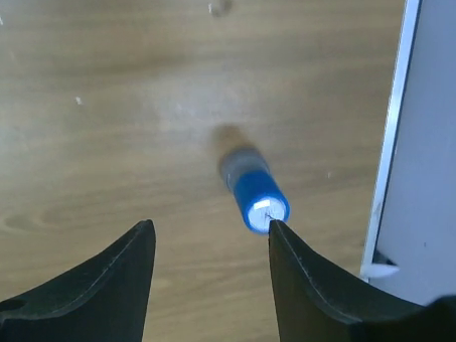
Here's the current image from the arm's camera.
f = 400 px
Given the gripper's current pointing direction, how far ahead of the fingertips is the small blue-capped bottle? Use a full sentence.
Measured along the approach axis, the fingertips are short of the small blue-capped bottle by 2.0 inches.

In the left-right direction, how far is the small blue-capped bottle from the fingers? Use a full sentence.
The left/right gap between the gripper fingers and the small blue-capped bottle measures 1.0 inches right.

